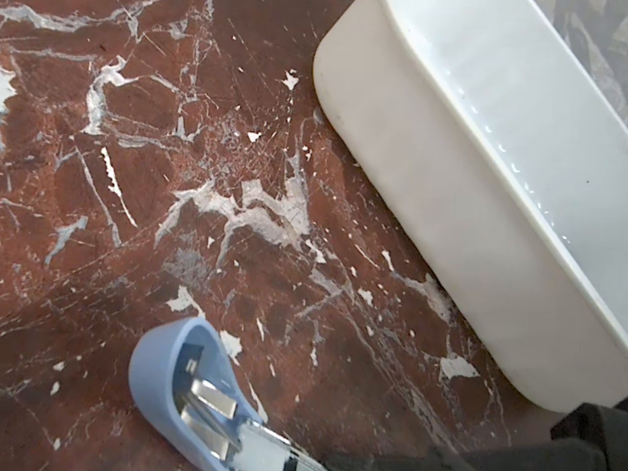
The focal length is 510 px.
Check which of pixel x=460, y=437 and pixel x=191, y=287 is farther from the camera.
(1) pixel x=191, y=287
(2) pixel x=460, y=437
2
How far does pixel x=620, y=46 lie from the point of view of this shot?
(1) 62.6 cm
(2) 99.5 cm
1
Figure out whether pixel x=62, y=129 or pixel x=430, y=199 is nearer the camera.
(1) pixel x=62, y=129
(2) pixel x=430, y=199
1
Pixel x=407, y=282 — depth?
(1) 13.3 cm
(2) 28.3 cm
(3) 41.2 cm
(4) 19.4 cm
2
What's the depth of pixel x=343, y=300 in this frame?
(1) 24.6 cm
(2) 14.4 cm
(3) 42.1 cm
1
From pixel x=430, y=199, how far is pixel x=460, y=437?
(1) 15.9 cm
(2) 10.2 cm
2
